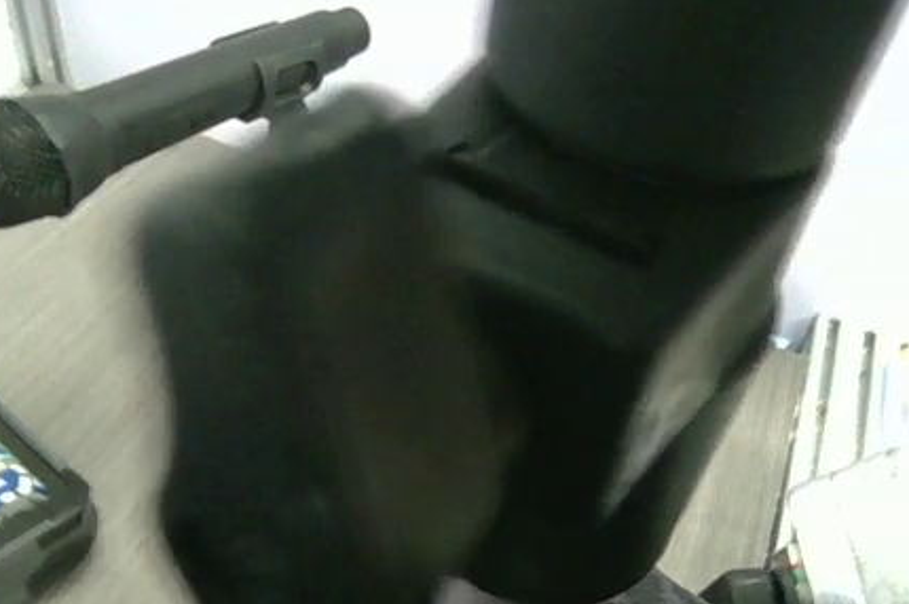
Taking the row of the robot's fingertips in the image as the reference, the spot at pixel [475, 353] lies above it.
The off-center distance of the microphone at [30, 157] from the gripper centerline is 17.4 cm left.
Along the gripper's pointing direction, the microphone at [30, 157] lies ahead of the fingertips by 21.4 cm.
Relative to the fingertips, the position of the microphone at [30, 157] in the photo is higher.
